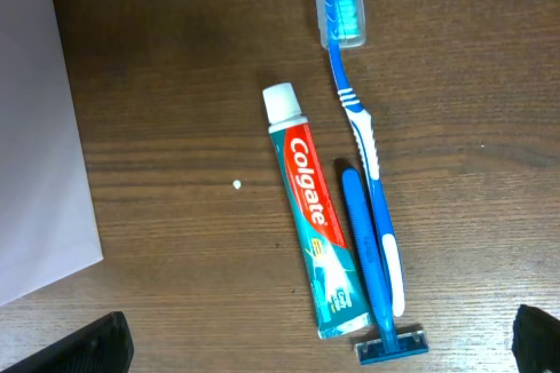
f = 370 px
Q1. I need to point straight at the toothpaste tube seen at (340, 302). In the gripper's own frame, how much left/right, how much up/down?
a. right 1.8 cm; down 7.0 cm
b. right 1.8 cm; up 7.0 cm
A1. a. right 1.8 cm; down 7.0 cm

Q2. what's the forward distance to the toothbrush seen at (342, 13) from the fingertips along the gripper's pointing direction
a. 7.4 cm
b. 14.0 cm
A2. b. 14.0 cm

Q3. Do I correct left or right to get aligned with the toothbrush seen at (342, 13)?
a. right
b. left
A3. a. right

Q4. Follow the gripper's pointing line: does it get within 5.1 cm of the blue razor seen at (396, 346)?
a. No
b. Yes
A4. a. No

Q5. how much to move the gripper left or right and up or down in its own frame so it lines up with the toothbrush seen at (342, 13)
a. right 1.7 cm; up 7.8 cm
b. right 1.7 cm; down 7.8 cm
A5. a. right 1.7 cm; up 7.8 cm

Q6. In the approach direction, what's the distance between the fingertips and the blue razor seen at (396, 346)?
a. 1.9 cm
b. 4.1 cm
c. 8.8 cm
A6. c. 8.8 cm

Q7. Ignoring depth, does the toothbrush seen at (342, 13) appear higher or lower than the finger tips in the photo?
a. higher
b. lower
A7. a. higher

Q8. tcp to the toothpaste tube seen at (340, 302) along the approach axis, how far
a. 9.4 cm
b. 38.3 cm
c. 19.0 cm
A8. a. 9.4 cm

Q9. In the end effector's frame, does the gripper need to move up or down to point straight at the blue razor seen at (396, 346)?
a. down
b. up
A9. a. down

